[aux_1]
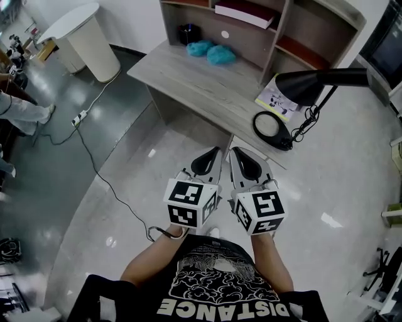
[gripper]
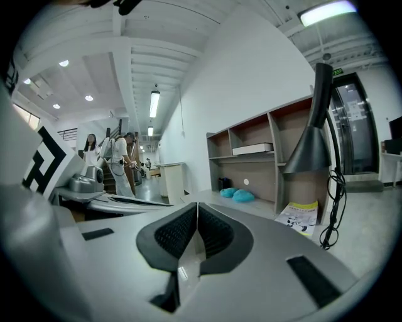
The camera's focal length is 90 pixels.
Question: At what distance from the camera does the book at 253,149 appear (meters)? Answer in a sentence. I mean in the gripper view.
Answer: It's roughly 0.470 m from the lens.

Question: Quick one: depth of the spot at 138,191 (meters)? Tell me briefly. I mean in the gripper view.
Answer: 2.550 m from the camera.

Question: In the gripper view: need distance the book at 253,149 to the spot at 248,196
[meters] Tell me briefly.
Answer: Best guess: 0.354 m.

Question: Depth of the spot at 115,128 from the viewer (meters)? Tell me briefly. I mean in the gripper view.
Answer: 4.032 m, roughly.

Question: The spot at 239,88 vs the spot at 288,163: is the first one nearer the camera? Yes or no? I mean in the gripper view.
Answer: no

